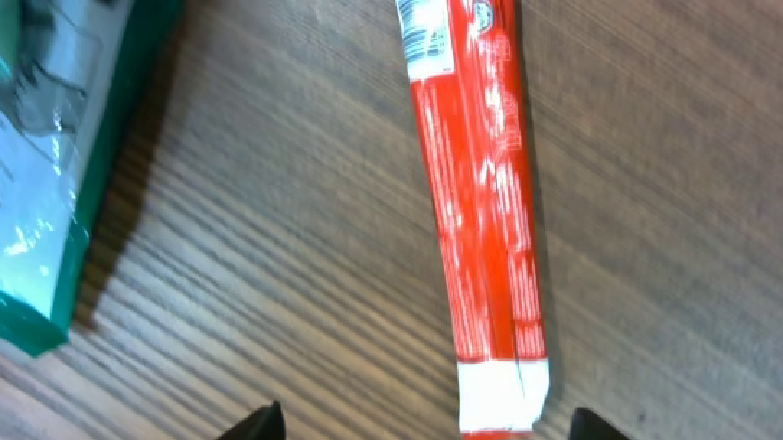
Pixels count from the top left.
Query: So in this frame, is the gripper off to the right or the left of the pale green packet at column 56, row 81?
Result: right
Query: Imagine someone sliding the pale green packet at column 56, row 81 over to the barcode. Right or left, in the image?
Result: right
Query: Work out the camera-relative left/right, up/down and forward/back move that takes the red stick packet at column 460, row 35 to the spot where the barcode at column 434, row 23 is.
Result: left by 0.7 centimeters, up by 0.4 centimeters, forward by 0.1 centimeters
